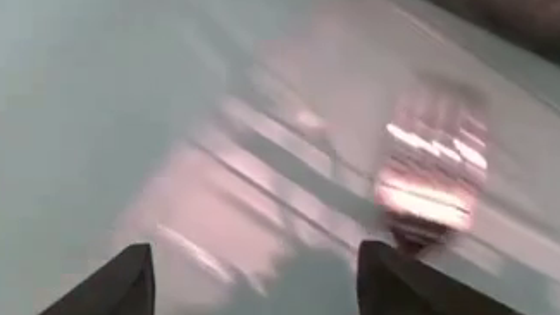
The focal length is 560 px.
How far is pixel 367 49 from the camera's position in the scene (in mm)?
202

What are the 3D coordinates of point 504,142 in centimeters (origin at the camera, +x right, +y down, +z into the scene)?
(6.9, -0.5, 18.9)

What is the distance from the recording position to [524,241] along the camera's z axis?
18.1 centimetres

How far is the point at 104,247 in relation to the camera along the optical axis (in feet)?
0.64

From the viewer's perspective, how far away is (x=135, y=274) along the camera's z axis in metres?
0.09

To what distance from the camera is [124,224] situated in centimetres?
19.6

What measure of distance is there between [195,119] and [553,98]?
0.384ft

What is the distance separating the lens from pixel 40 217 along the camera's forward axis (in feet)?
0.65

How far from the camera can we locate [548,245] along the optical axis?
0.592ft

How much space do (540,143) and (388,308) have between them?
0.12m

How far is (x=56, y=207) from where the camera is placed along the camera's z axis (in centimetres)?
20.0

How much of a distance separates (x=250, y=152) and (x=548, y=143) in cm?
9.4

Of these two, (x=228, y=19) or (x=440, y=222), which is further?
(x=228, y=19)

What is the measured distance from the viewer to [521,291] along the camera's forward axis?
0.581 feet

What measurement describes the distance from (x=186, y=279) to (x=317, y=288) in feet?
0.14

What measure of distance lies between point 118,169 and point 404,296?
14.0cm

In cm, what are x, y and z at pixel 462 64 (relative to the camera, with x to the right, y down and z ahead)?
(5.9, -3.0, 19.6)

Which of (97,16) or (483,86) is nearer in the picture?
(483,86)

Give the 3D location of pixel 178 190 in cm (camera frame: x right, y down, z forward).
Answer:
(-3.7, 1.2, 19.7)

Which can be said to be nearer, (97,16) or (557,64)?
(557,64)

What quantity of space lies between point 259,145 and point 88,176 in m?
0.07
